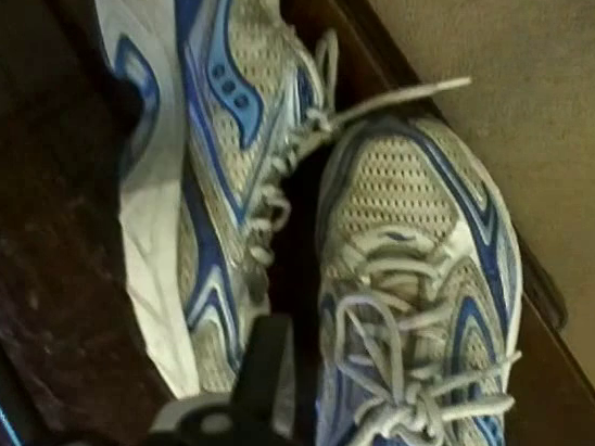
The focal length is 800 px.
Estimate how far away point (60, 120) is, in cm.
49.2
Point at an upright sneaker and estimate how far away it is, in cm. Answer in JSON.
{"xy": [420, 262], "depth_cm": 39.1}
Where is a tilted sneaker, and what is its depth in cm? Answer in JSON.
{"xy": [203, 142], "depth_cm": 39.0}
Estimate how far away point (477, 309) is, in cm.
39.2
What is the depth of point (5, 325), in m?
0.506
